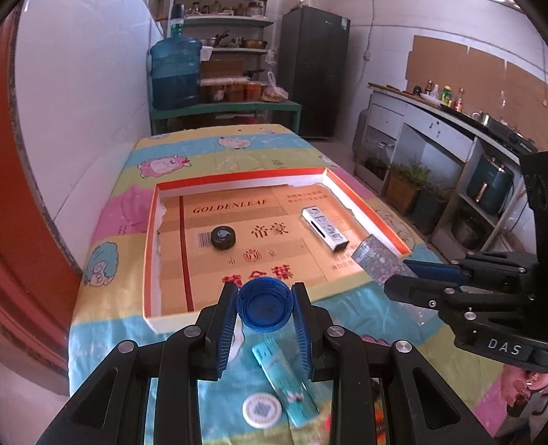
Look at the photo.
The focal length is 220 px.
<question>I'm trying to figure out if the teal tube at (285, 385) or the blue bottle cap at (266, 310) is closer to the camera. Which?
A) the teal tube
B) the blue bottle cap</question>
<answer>B</answer>
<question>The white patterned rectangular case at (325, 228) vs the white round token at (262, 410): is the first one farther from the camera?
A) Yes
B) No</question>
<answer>A</answer>
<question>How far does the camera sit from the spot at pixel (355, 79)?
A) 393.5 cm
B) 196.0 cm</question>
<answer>B</answer>
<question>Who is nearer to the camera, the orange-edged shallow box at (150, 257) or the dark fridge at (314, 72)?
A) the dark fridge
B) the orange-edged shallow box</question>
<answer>B</answer>
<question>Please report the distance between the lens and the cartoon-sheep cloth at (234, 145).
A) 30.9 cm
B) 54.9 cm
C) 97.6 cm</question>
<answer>B</answer>
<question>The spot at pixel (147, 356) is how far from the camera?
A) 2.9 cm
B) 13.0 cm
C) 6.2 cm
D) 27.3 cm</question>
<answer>C</answer>
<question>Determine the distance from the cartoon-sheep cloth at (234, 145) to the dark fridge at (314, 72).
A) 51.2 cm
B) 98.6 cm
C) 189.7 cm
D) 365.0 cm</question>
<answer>C</answer>
